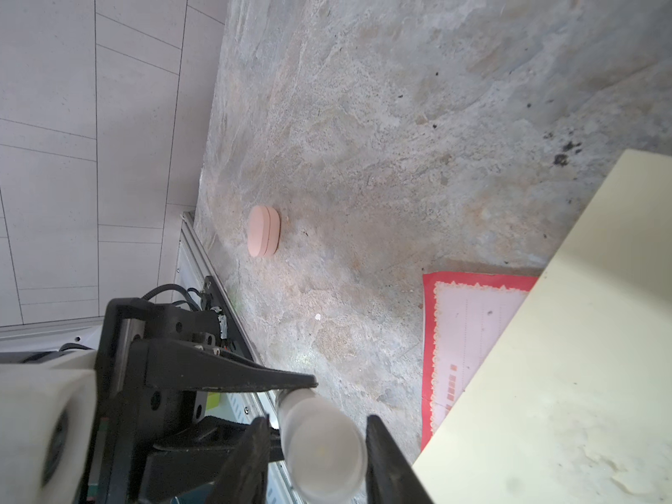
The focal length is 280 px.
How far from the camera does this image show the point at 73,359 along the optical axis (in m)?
0.10

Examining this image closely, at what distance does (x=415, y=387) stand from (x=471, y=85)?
19.1cm

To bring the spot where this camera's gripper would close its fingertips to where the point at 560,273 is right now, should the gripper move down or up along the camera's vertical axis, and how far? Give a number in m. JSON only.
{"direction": "up", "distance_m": 0.046}

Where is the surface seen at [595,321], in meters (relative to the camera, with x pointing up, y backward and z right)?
(-0.031, -0.143, 0.121)

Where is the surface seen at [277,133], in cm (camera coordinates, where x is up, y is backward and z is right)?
(13.3, -34.8, -7.4)

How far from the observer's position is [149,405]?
0.386ft

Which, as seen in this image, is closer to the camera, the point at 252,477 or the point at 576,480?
the point at 252,477

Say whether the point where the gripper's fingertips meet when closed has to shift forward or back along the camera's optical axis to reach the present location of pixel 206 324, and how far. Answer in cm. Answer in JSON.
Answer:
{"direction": "forward", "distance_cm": 8.9}

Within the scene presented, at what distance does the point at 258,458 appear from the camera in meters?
0.07

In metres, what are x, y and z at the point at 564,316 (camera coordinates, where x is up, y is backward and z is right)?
(-0.030, -0.150, 0.113)

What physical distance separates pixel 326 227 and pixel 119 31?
0.48 metres

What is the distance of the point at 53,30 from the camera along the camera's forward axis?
397 mm

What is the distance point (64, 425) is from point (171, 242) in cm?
67.9

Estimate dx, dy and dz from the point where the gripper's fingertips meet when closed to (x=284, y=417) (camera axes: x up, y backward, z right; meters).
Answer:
(-0.005, -0.017, -0.011)

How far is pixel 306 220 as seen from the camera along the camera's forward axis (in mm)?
306

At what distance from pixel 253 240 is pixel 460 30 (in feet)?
0.85

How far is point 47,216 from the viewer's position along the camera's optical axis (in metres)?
0.49

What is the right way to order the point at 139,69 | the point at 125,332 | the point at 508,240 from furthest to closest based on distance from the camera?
the point at 139,69
the point at 508,240
the point at 125,332

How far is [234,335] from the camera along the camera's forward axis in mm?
419

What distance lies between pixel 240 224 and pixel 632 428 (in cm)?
41.9

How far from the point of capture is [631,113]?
5.52 inches

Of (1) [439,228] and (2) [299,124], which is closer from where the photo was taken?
(1) [439,228]

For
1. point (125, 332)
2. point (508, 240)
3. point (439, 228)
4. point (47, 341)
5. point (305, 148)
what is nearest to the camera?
point (125, 332)

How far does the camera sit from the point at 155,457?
0.356 ft

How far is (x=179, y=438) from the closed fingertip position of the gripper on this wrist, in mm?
91

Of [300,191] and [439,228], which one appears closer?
[439,228]

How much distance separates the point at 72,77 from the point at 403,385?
62.7 cm
